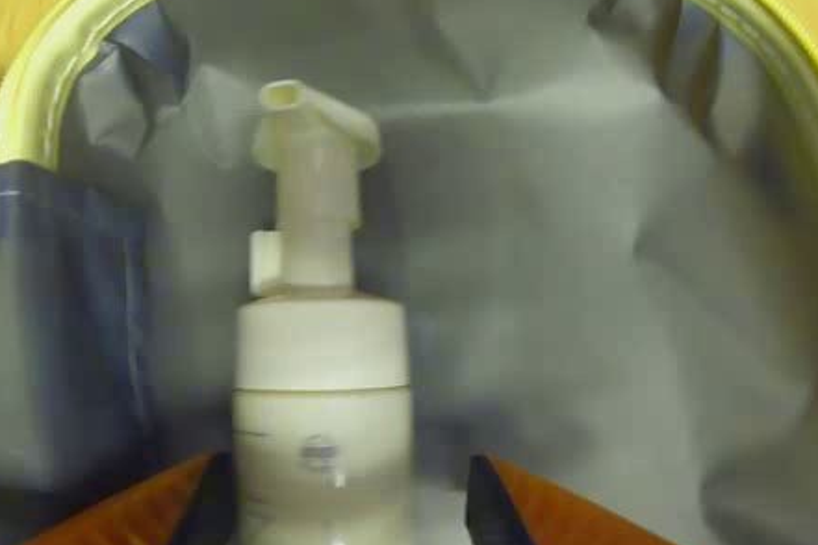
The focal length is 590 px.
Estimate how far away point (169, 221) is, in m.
0.180
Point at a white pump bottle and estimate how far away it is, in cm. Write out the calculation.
Pixel: (321, 336)
Opposite edges: (236, 394), (408, 392)
Size in the image = sqrt((408 - 236)^2 + (394 - 392)^2) = 172 px
Physical size ≈ 3.9 cm
Distance = focal length * physical size / size in the image = 590 * 3.9 / 172 = 13.4 cm
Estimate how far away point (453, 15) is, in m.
0.170
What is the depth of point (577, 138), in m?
0.186
